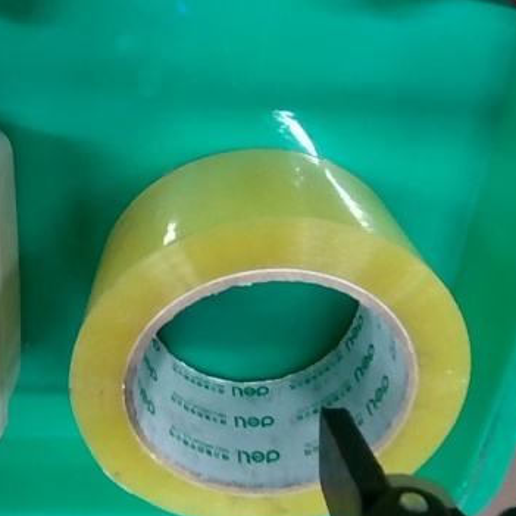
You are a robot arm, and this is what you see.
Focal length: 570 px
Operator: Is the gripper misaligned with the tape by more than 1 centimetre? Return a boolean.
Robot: True
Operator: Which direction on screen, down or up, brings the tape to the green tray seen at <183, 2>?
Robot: Up.
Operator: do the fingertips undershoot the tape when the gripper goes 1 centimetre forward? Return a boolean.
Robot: True
